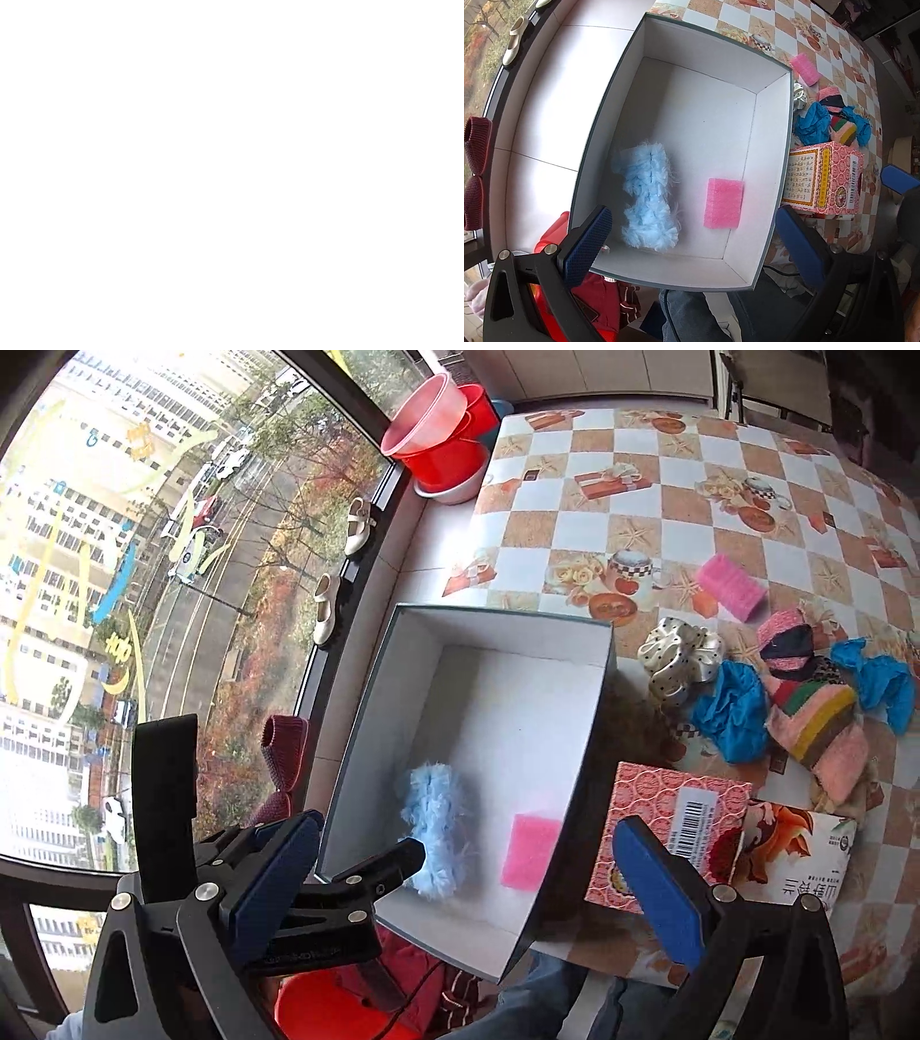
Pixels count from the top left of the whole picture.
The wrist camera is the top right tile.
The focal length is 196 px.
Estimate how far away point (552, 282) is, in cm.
4.3
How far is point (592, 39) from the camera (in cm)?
77.8
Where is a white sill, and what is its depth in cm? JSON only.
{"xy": [550, 100], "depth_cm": 70.7}
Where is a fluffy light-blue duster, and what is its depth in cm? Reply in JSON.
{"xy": [649, 194], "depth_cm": 22.1}
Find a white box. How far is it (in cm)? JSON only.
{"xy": [774, 132], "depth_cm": 23.4}
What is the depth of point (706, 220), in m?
0.256
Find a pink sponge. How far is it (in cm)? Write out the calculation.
Pixel: (723, 203)
Edge pixels: (721, 229), (726, 178)
Size in pixels = sqrt((726 - 721)^2 + (229 - 178)^2) = 51 px
Real size ≈ 7.0 cm
Distance from the camera = focal length * real size / size in pixels = 196 * 7.0 / 51 = 26.9 cm
